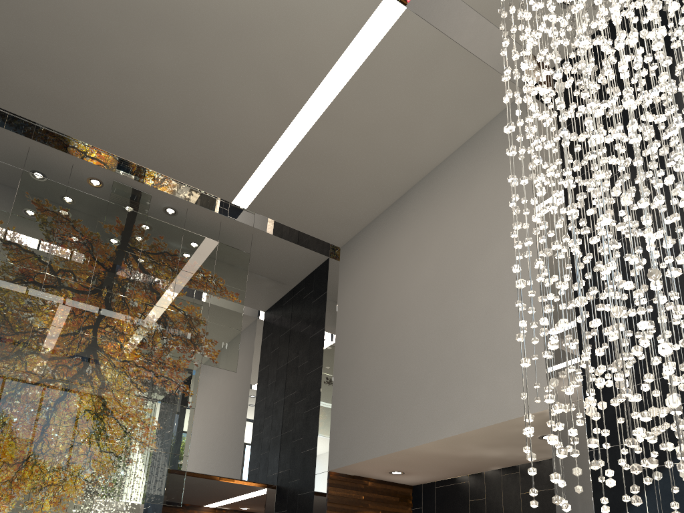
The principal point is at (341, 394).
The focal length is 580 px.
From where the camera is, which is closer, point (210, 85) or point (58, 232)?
point (210, 85)

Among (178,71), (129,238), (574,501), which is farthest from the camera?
(129,238)

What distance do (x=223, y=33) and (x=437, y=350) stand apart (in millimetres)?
3408

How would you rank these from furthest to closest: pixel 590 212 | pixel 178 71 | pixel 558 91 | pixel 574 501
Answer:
1. pixel 178 71
2. pixel 574 501
3. pixel 590 212
4. pixel 558 91

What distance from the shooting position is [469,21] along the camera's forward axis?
479cm

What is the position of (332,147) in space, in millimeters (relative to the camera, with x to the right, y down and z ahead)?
(-104, -2662, 6211)

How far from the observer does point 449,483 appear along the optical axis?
6.99 meters

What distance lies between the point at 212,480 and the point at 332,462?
6.58ft

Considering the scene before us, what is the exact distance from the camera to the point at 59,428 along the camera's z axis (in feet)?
19.2

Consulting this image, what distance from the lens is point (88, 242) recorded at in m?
6.50

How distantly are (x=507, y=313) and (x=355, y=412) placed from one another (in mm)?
2341

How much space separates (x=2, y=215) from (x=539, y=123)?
5449mm

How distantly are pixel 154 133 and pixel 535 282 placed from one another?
4.27m

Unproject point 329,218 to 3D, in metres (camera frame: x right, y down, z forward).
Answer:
(-0.16, -2.26, 7.38)

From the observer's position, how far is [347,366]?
7.09 meters

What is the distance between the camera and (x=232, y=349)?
23.5 ft

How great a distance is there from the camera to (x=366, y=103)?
5.63 metres

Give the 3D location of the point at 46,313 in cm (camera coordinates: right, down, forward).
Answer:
(-311, -85, 606)

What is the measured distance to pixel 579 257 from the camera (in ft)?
10.7

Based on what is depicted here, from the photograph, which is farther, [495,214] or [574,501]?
[495,214]

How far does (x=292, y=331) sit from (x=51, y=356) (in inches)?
142

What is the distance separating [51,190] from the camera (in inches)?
253

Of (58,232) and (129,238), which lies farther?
(129,238)
